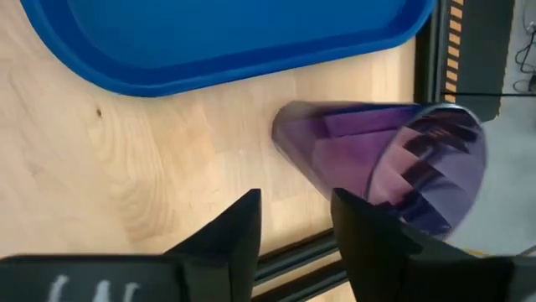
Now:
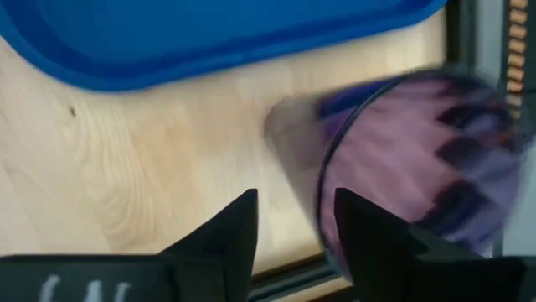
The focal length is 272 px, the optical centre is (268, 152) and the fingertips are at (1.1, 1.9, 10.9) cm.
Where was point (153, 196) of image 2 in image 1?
[172, 191]
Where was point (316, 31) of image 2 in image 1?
[319, 49]
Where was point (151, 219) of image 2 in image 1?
[169, 212]
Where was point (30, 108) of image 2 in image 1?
[58, 109]
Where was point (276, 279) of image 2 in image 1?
[278, 259]
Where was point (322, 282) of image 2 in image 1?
[318, 258]
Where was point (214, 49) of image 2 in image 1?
[233, 60]
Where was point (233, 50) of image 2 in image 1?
[247, 62]
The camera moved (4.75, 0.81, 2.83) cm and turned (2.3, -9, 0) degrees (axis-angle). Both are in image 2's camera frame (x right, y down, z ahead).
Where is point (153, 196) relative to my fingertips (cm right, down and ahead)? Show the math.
In image 1: (172, 191)
Lens distortion: small
Without the rotation = (172, 191) rotated by (-2.3, 9, 0) degrees = (217, 200)
Parallax in x = 217 - 153 = 64 px
Pixels from centre = 217 - 268 = -51 px
Depth = (focal length · move right - pixels from centre · move ahead) / parallax = (272 · 4.75 - (-51) · 2.83) / 64 = (1292 - (-144.33)) / 64 = 1436.33 / 64 = 22.4 cm
Right of the camera = (x - centre x) · depth / focal length = (153 - 268) · 22.4 / 272 = -9.5 cm
Down from the camera = (y - centre y) · depth / focal length = (196 - 152) · 22.4 / 272 = 3.6 cm
Offset = (right, down, depth) - fingertips = (-9.5, 3.6, 22.4) - (1.1, 1.9, 10.9) = (-10.6, 1.7, 11.5) cm
Between the fingers? no
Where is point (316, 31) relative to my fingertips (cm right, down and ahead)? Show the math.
In image 1: (319, 49)
Lens distortion: small
Without the rotation = (319, 49) rotated by (-2.3, 9, 0) degrees = (364, 57)
Parallax in x = 364 - 316 = 48 px
Pixels from centre = 364 - 268 = 96 px
Depth = (focal length · move right - pixels from centre · move ahead) / parallax = (272 · 4.75 - 96 · 2.83) / 48 = (1292 - 271.68) / 48 = 1020.32 / 48 = 21.3 cm
Right of the camera = (x - centre x) · depth / focal length = (316 - 268) · 21.3 / 272 = 3.8 cm
Down from the camera = (y - centre y) · depth / focal length = (31 - 152) · 21.3 / 272 = -9.5 cm
Offset = (right, down, depth) - fingertips = (3.8, -9.5, 21.3) - (1.1, 1.9, 10.9) = (2.7, -11.4, 10.4) cm
Between the fingers? no
